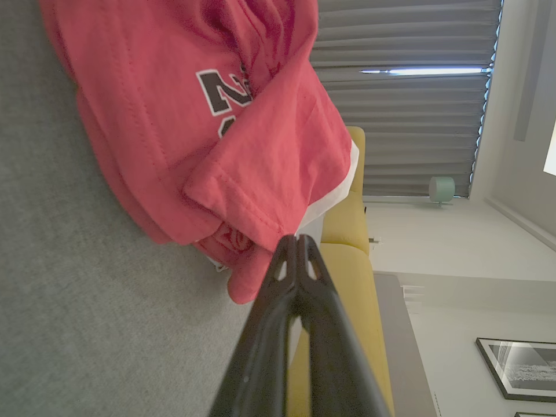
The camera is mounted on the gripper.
| viewer distance to point (126, 65) | 97 mm |
| larger camera distance point (434, 384) or point (176, 161) | point (434, 384) |
| point (435, 212) depth | 2955 mm |
